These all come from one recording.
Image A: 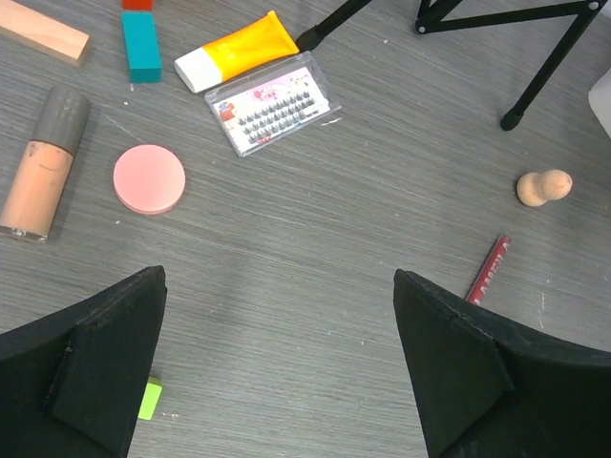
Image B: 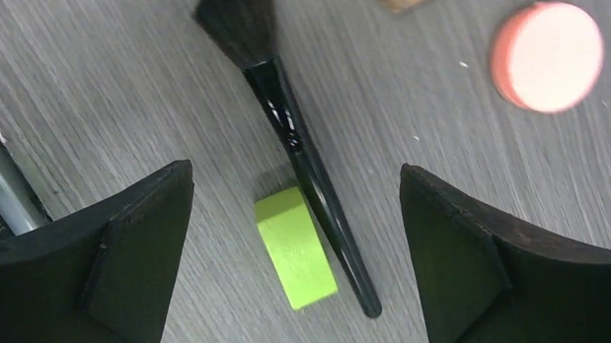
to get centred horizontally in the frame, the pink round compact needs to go left.
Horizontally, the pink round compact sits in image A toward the left.
